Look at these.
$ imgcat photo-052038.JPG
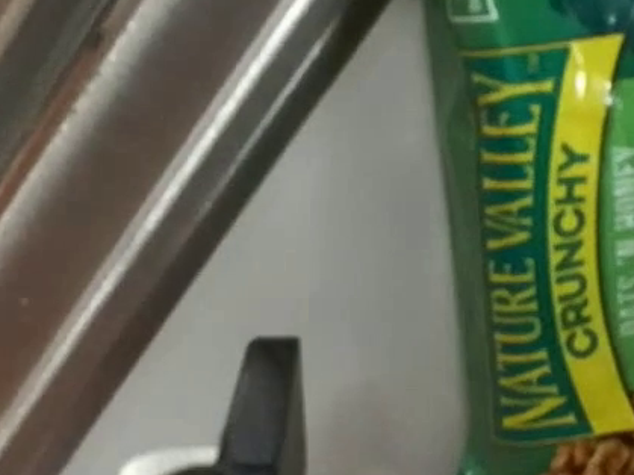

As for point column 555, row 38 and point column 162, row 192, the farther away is point column 162, row 192.
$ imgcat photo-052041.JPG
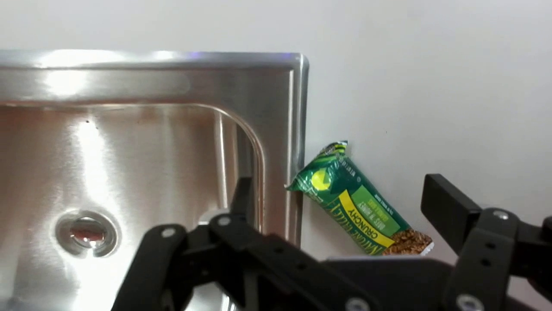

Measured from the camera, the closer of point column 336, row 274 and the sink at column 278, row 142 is point column 336, row 274.
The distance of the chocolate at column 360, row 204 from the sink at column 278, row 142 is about 0.080 m.
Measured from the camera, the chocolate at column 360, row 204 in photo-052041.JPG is 0.247 m away.
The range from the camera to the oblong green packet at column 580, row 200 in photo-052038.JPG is 0.179 m.
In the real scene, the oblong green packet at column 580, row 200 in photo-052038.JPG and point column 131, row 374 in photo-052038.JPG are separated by 0.091 m, point to point.
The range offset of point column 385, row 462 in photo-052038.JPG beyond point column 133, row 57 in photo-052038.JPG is 0.029 m.
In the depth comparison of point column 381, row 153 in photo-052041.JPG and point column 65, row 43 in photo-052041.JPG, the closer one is point column 65, row 43 in photo-052041.JPG.
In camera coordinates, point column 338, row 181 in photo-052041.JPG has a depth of 0.239 m.
